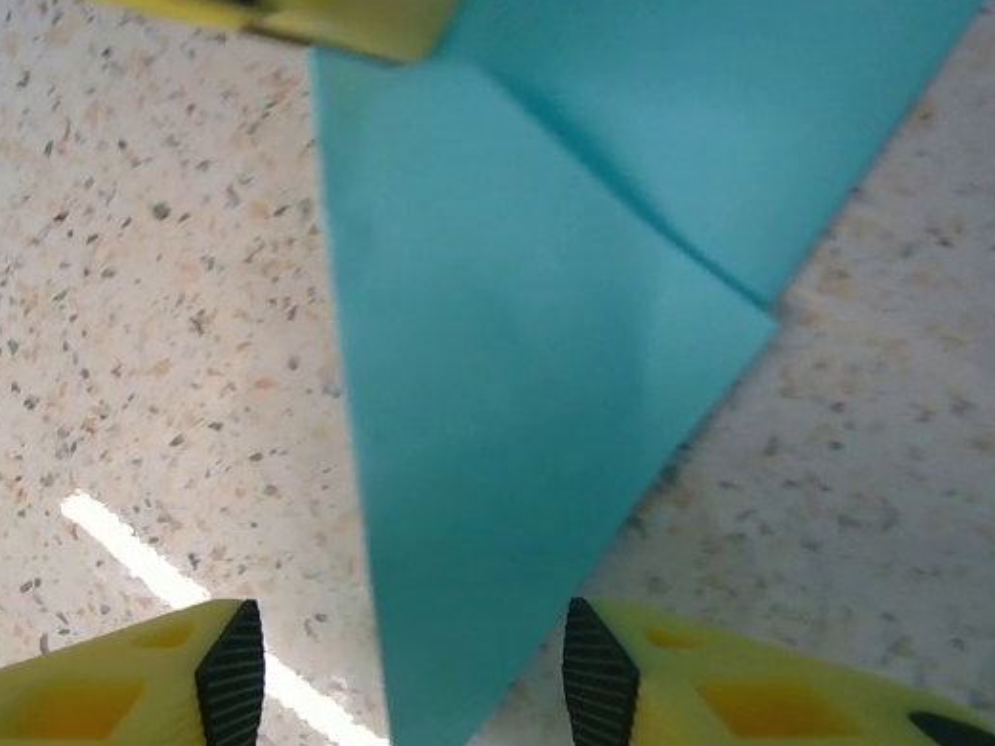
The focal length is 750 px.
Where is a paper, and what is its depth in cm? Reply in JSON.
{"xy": [535, 348], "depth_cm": 12.4}
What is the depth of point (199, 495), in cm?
13.9
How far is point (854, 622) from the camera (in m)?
0.111
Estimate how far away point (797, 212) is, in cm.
11.8
